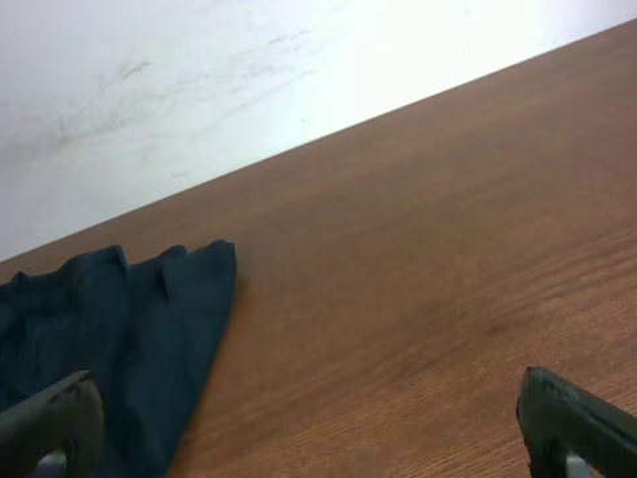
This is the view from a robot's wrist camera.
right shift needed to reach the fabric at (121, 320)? No.
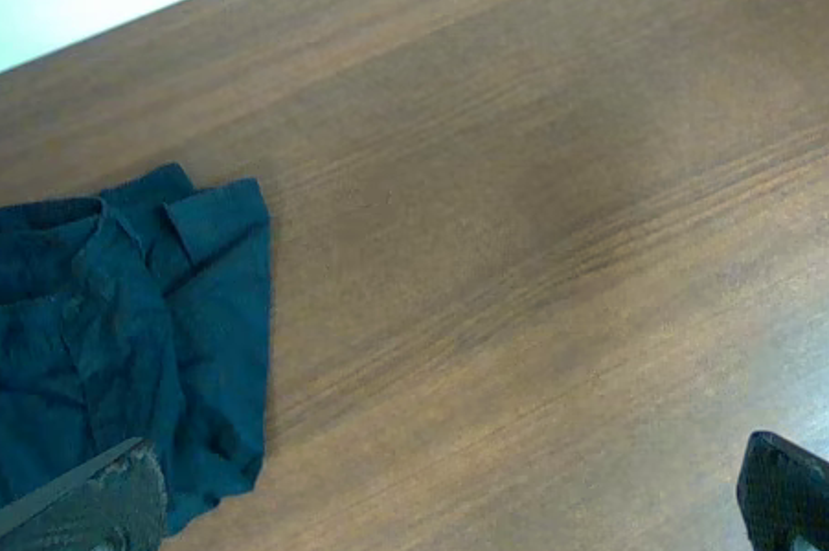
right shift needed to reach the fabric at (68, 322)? No.
